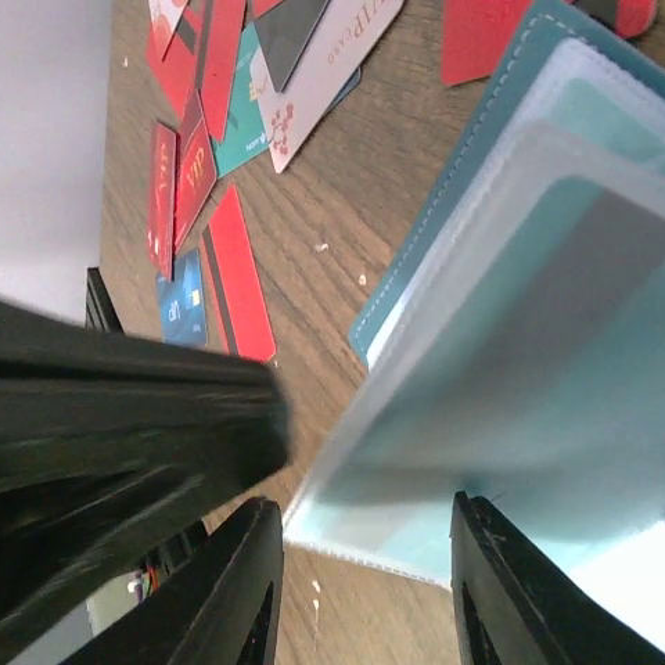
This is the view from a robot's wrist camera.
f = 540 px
gripper has to go left to reach the red credit card at column 196, row 160?
1: No
2: Yes
-> 2
gripper has to go left to reach the blue card at column 180, row 297?
1: Yes
2: No
-> 1
Teleop question: on the wrist feed, do I drive up or down to aim at the red credit card at column 196, row 160?
1: up
2: down
-> 1
Tell me whether the jaws would still fall short of the red credit card at column 196, row 160 once pushed 45 centimeters along their axis.
1: No
2: Yes
-> 1
find the forward offset of the blue card at column 180, row 297 from the fingertips along the tool axis
1: 23 centimeters
2: 43 centimeters
-> 1
